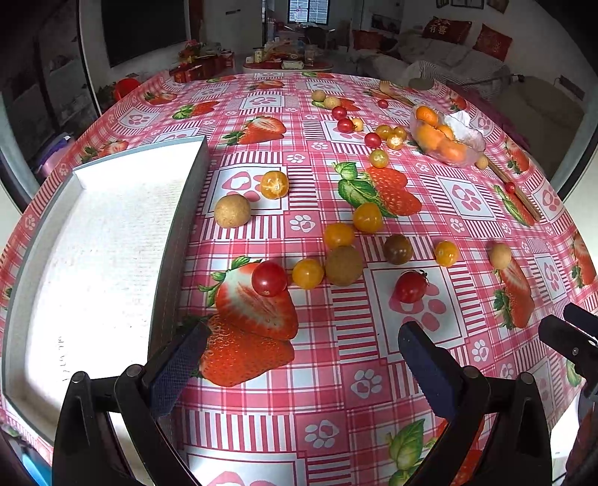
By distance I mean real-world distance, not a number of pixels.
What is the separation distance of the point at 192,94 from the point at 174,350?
542 millimetres

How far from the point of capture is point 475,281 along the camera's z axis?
0.522 ft

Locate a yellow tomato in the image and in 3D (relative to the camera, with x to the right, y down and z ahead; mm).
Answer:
(307, 274), at (4, 11, 141)

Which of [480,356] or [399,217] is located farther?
[399,217]

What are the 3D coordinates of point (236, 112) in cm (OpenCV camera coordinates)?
(-10.4, -23.1, 31.0)

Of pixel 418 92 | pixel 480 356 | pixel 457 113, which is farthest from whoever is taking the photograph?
pixel 418 92

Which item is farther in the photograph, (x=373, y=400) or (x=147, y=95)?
(x=147, y=95)

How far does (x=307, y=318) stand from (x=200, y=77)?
135.25 inches

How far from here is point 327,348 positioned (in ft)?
0.43

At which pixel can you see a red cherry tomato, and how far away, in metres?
[269,279], 0.137 metres

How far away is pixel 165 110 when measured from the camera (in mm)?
342

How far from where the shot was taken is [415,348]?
8.5 cm

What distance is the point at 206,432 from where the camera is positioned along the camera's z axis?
0.10 meters

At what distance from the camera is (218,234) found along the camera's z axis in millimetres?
171

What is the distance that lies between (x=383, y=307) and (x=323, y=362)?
0.178 ft

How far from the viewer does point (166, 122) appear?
30.0 cm

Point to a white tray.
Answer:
[93,243]

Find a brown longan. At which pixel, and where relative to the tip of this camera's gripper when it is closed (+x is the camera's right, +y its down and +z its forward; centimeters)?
[344, 265], offset (2.7, -2.8, 0.9)

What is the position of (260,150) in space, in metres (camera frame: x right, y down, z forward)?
(-0.046, -0.118, 0.238)

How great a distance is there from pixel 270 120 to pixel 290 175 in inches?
5.47

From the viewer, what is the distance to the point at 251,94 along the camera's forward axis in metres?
0.36
